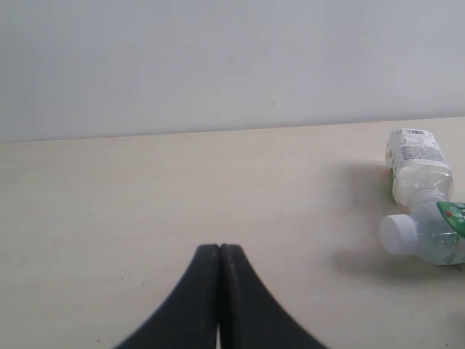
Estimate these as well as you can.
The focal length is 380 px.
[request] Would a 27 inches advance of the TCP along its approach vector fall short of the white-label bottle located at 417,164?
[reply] No.
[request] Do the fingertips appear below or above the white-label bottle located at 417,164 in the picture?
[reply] Below.
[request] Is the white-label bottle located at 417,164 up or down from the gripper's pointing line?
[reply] Down.
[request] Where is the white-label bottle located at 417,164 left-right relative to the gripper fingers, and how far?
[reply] 9.4 inches right.
